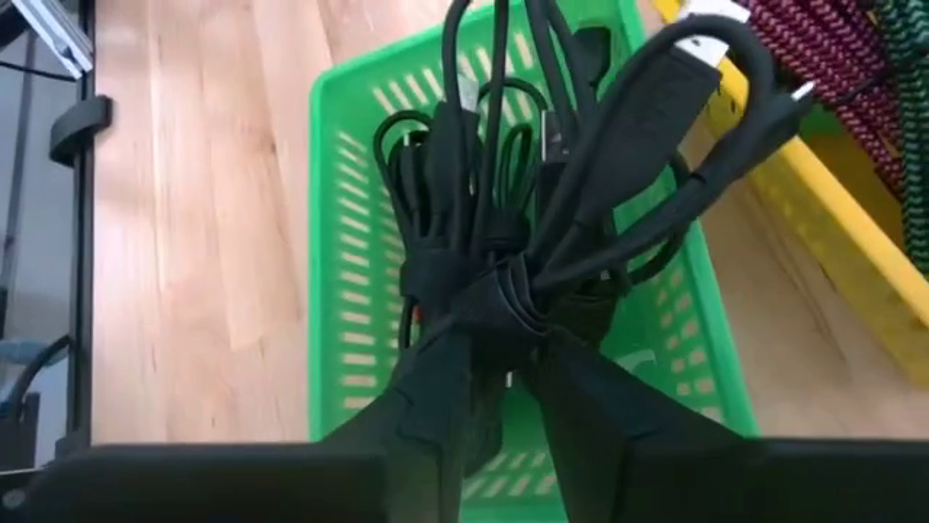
| lateral and vertical fingertip move to the yellow basket at (849, 234) (centimetres) | right by 7, up by 3 |
| finger-to-green basket at (669, 342) gap (centimetres) | 6 |
